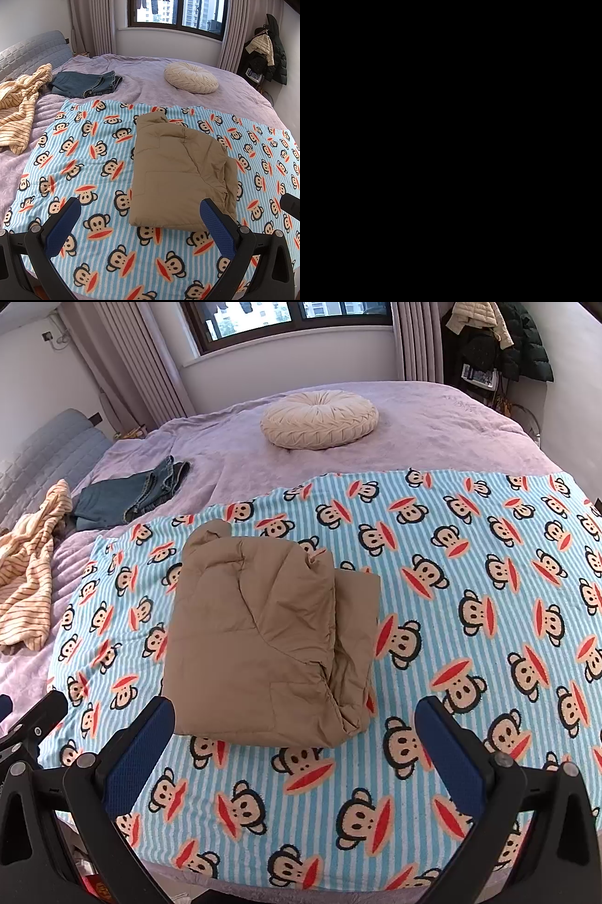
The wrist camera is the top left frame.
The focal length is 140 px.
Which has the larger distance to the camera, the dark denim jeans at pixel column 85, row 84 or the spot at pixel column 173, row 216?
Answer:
That would be the dark denim jeans at pixel column 85, row 84.
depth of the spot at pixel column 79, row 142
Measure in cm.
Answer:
50.9cm from the camera.
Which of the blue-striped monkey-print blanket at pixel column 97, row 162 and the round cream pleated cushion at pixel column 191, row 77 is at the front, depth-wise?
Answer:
That would be the blue-striped monkey-print blanket.
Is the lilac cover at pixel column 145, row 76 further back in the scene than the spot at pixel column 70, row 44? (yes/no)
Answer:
No.
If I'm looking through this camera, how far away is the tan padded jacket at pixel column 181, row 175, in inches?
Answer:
I'd estimate 13.4in.
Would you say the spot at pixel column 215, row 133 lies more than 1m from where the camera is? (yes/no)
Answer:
No.
